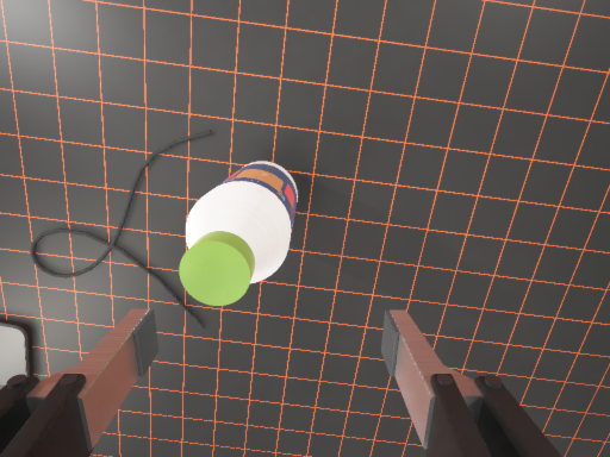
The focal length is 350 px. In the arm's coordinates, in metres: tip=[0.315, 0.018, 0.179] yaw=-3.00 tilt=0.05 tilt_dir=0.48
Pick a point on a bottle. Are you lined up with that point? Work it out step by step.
Bottle: pixel (238, 227)
Going straight down, the gripper lands at: (291, 226)
Offset right in the image ≈ -0.017 m
Offset up in the image ≈ 0.040 m
Image right, in the arm's axes = (cos(yaw), sin(yaw)) = (cos(-3.00), sin(-3.00)) = (-0.990, -0.141)
Image up, in the arm's axes = (-sin(yaw), cos(yaw)) = (0.141, -0.990)
Move = offset right · image right + offset up · image up = -0.017 · (-0.990, -0.141) + 0.040 · (0.141, -0.990) = (0.022, -0.037) m
Target = tip + move = (0.315, 0.018) + (0.022, -0.037) = (0.337, -0.019) m
Distance to move = √(0.022² + (-0.037)²) = 0.043 m
Lined up (within 0.02 m)? 0.043 ≥ 0.02, so no
